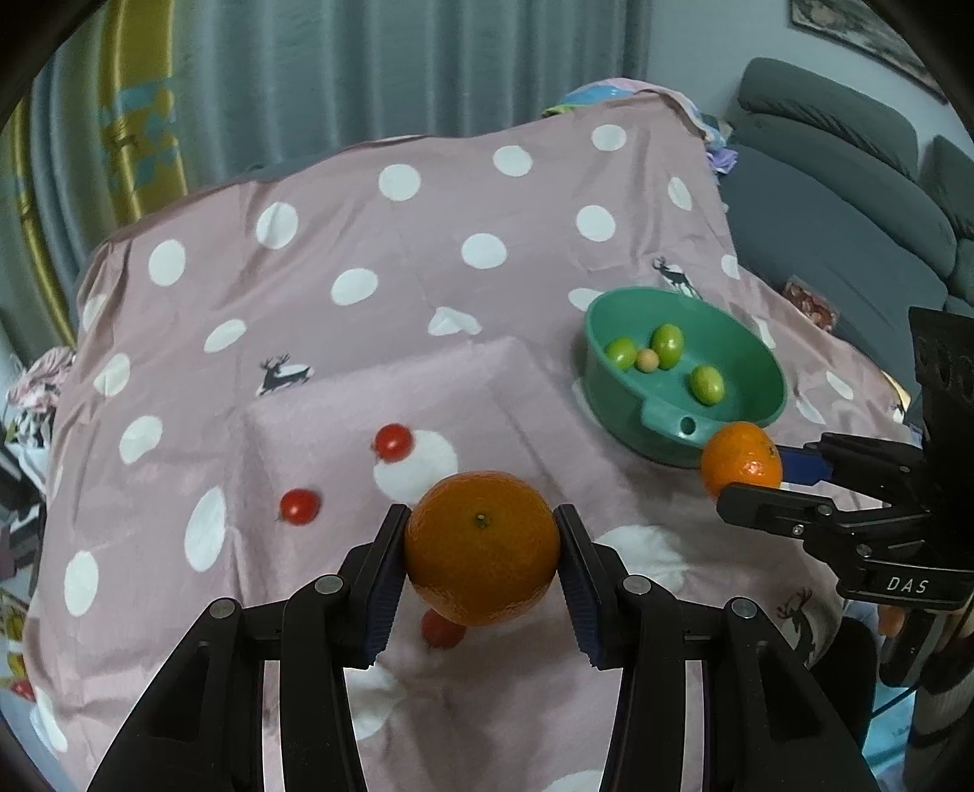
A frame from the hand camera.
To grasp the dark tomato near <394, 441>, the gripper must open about 1.2 inches.
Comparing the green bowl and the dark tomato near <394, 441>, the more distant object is the dark tomato.
